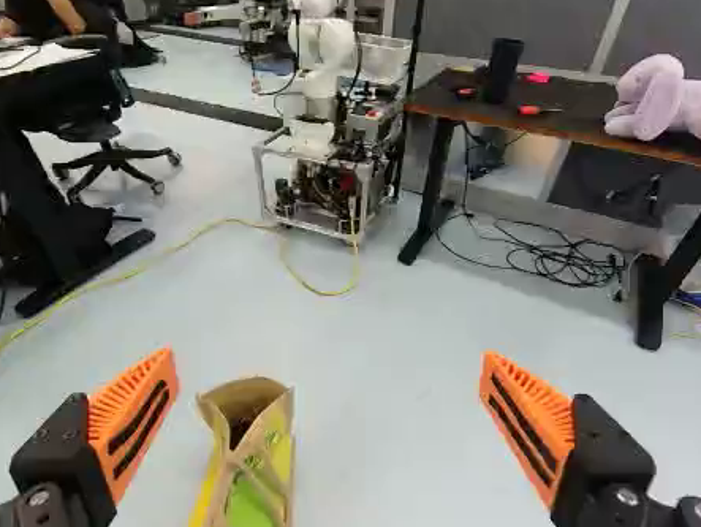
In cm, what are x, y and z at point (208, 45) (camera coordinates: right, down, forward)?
(-193.8, -296.5, 516.0)

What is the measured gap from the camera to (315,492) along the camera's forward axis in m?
0.90

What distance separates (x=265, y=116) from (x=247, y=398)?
2698 mm

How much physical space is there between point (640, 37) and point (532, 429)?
1743 millimetres

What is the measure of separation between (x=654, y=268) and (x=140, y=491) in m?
1.91

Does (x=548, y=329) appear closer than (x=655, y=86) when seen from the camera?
No

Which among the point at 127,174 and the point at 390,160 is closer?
the point at 390,160

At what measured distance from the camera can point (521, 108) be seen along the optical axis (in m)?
1.15

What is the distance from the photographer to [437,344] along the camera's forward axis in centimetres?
127.4

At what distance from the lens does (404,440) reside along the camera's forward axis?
1.01 metres

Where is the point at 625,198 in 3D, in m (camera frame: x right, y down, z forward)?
(1.113, -0.260, 1.597)

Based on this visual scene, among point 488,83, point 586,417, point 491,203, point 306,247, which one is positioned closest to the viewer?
point 586,417

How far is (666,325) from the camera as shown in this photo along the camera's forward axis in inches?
54.66

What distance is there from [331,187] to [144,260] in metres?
0.86

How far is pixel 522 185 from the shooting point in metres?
1.77

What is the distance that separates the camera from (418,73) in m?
1.71

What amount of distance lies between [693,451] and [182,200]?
222.1 cm

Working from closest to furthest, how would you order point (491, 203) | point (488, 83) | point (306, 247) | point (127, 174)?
point (488, 83) < point (306, 247) < point (491, 203) < point (127, 174)

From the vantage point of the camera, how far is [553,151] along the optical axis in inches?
64.83

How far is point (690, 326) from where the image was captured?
1.39 m

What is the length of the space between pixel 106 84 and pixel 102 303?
904 millimetres

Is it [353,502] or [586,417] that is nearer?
[586,417]

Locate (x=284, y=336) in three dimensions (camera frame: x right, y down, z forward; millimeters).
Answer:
(-227, 251, 1275)
